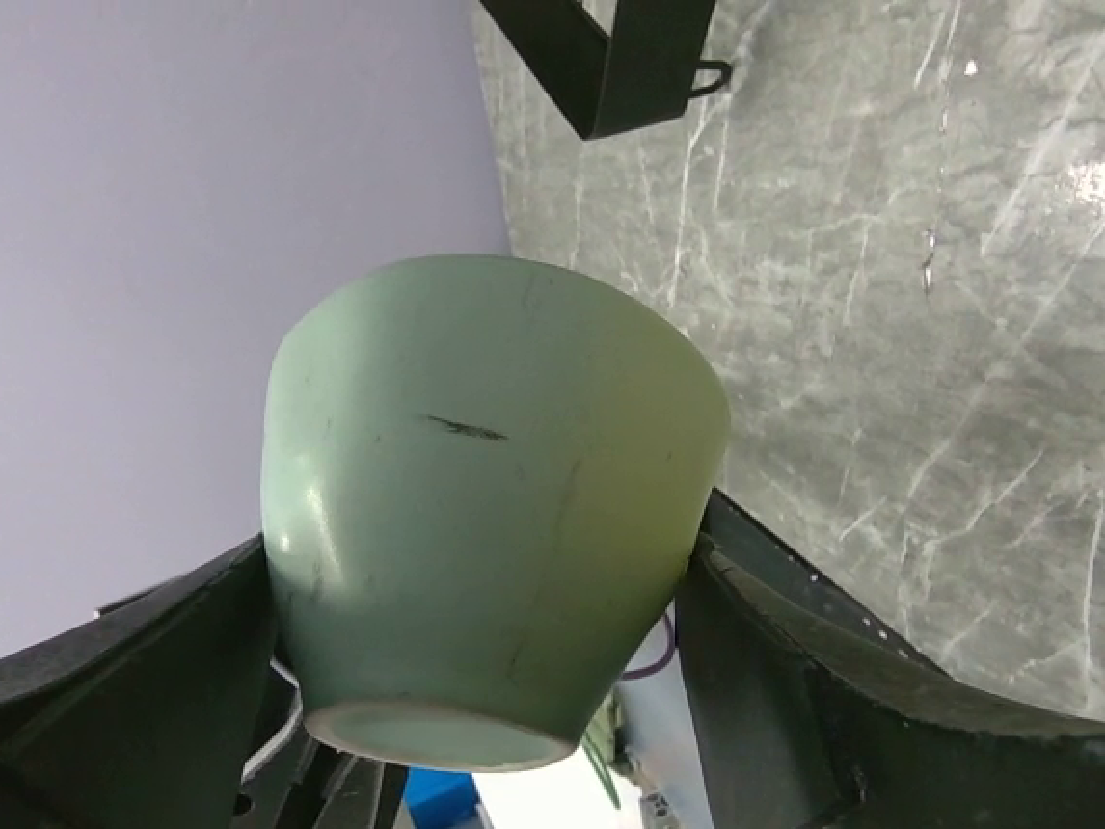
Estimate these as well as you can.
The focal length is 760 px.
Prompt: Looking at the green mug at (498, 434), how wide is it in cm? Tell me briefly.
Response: 6.9 cm wide.

